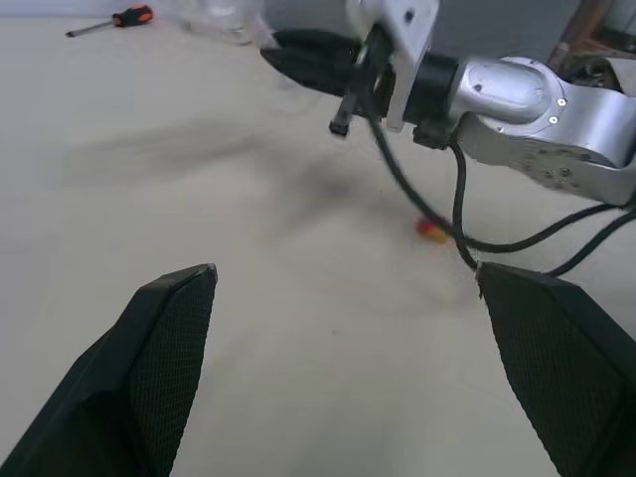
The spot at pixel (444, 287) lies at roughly 11.3in from the camera.
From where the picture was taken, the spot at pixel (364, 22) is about 7.5in away.
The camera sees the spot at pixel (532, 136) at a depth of 9.3in.
